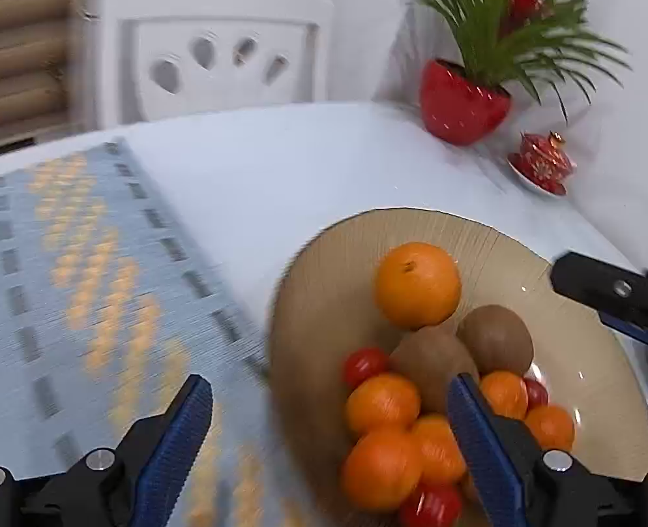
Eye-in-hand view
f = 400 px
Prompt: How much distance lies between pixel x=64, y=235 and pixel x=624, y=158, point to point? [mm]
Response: Looks like 756 mm.

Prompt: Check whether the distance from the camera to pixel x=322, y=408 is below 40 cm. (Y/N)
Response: Y

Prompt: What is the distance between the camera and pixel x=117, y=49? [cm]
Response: Roughly 39.8 cm from the viewpoint.

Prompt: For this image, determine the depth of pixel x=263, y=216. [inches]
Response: 13.7 in, roughly.

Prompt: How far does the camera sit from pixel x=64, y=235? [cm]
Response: Approximately 26.8 cm.

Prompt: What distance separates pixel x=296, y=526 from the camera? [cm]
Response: Its depth is about 17.6 cm.

